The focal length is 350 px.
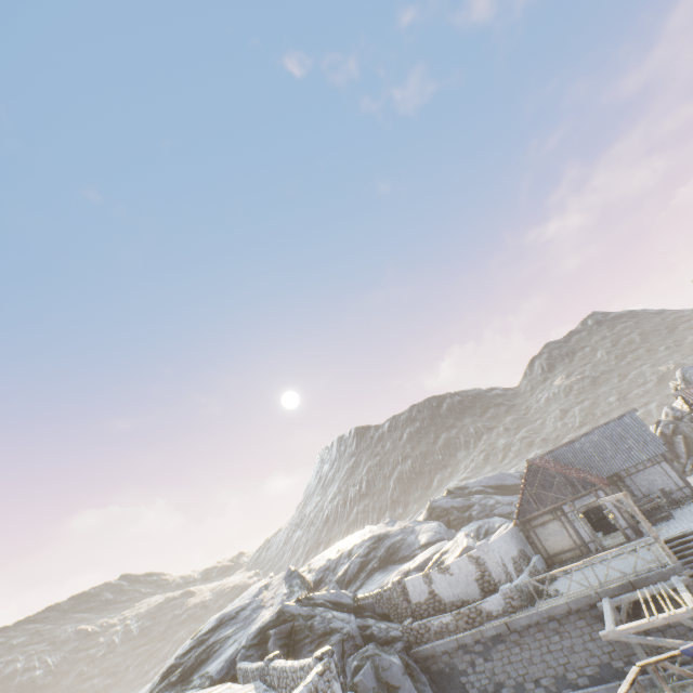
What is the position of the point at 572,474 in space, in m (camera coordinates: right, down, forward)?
(13.82, 7.85, 21.20)

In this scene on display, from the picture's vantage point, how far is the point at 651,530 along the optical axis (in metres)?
15.1

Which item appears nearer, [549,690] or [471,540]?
[549,690]

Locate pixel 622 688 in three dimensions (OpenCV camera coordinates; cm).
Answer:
(566, 702, 712)

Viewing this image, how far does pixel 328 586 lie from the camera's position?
2880 centimetres

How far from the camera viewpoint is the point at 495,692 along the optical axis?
54.6 feet

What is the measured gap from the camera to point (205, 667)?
22922 mm

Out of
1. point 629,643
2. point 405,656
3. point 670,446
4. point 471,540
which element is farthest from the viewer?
point 670,446

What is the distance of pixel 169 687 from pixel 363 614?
48.1 feet

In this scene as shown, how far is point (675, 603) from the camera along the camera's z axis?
562 inches

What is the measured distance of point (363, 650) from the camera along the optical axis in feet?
60.8

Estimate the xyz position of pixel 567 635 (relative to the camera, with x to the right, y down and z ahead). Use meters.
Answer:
(10.14, 13.21, 15.86)

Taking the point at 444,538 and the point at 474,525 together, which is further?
the point at 474,525

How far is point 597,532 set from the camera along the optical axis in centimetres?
2495

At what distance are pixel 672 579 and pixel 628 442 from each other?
533 inches

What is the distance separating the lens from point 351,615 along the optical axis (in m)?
20.8

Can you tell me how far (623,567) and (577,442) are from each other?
489 inches

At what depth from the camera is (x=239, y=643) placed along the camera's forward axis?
22234mm

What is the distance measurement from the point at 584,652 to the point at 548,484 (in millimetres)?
8736

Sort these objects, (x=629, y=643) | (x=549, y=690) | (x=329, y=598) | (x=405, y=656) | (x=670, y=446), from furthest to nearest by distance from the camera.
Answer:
(x=670, y=446)
(x=329, y=598)
(x=405, y=656)
(x=549, y=690)
(x=629, y=643)

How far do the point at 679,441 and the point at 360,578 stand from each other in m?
30.1

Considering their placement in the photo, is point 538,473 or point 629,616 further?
point 538,473

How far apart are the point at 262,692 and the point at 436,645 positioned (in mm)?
9180
